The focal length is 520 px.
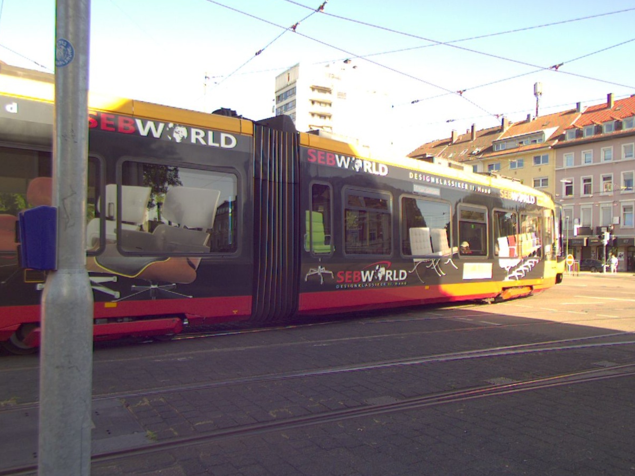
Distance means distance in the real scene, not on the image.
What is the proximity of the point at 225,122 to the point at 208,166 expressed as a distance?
706 millimetres

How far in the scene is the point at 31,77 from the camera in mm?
1638

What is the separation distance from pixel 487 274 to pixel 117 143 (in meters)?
9.86

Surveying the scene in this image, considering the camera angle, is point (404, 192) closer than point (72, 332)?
No

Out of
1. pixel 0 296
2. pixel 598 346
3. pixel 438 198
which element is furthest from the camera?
pixel 438 198

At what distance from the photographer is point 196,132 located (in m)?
7.48

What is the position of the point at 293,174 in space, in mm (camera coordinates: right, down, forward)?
(-412, -1028, 8765)

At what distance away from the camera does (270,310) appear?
8487mm

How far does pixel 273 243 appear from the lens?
8381 mm

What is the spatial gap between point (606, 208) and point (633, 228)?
352cm

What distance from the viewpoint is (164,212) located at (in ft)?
23.5

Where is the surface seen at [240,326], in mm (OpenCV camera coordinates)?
(-1311, 1446, 8763)

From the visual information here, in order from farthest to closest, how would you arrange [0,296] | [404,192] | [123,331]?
[404,192], [123,331], [0,296]

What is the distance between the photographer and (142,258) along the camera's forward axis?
6.93m

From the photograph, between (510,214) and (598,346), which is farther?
(510,214)

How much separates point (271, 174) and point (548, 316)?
6.55 metres

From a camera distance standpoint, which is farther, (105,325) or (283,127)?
(283,127)

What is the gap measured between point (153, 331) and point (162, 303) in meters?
0.42

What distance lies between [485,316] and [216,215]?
6.02 m

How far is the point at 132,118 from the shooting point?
22.6ft

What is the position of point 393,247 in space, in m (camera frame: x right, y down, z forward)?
(1.54, 0.18, 10.73)

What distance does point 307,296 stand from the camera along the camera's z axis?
351 inches

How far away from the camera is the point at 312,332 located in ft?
27.0
